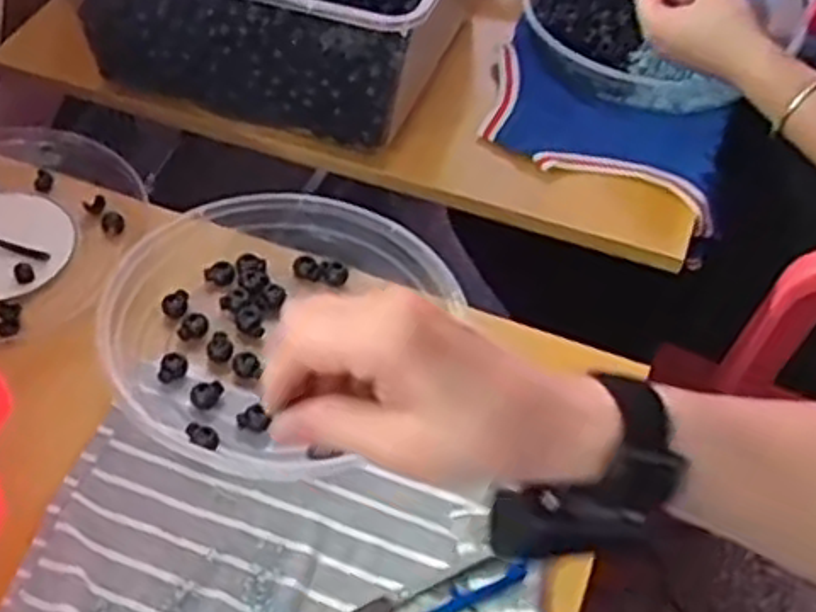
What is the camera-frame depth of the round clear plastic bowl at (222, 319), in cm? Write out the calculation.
Edge pixels: (97, 310), (463, 310)
Real size across the line of sight ~ 21.2 cm
Size in pixels = 463 - 97 = 366 px
Focal length ~ 970 px
Distance from the camera = focal length * real size / size in pixels = 970 * 21.2 / 366 = 56.2 cm
